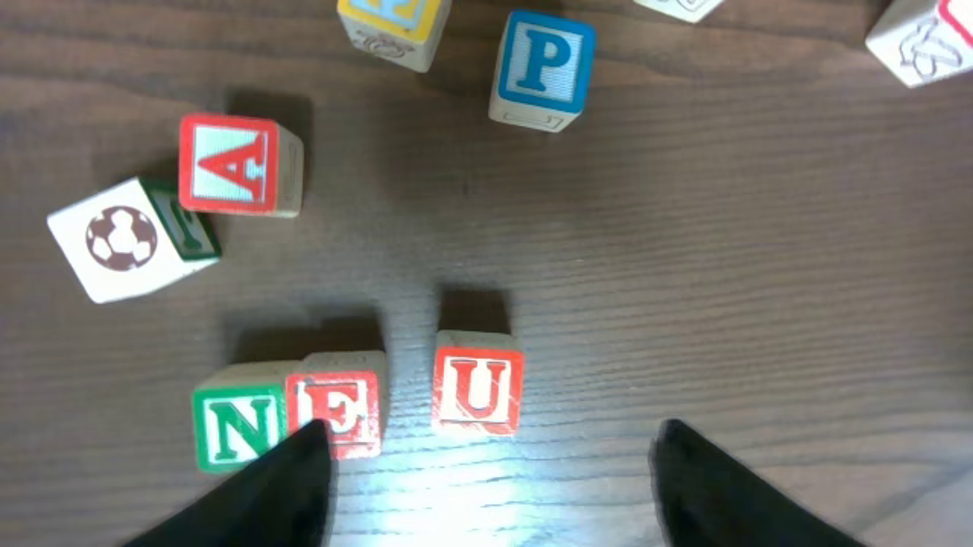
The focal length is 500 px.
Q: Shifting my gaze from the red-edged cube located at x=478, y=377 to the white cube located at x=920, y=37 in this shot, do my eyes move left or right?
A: right
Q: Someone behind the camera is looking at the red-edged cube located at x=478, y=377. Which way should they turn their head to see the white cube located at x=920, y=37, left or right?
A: right
